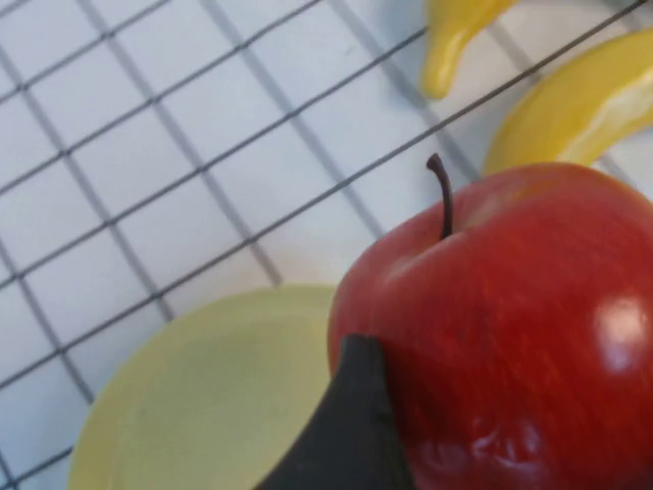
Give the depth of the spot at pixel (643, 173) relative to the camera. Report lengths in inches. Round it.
Around 10 inches.
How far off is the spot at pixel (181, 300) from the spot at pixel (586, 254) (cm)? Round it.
Around 20 centimeters.
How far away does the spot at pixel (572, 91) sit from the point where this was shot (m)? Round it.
Around 0.22 meters.
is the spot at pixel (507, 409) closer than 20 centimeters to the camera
Yes.
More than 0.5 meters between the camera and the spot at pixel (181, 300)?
No.
